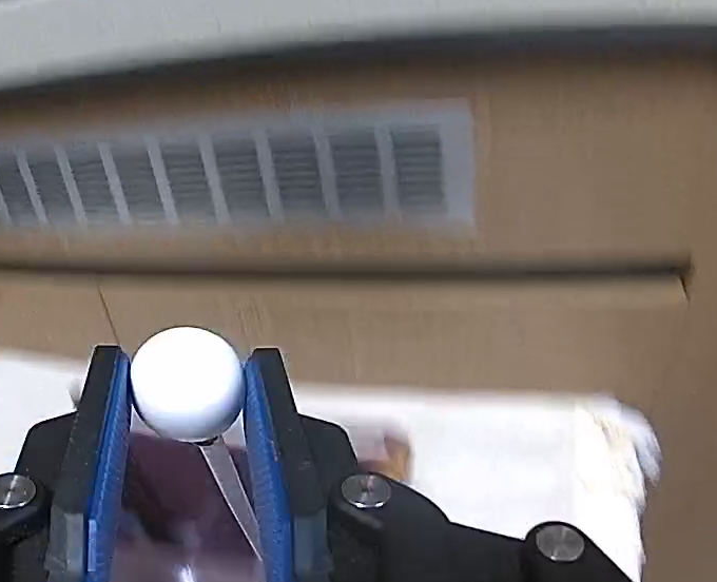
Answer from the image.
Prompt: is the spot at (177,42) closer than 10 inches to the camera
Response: No

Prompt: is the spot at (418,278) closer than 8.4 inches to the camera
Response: No

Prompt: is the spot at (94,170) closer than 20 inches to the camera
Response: Yes

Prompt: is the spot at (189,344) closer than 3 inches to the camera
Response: No

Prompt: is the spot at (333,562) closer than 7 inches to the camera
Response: Yes

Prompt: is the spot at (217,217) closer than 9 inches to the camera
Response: No

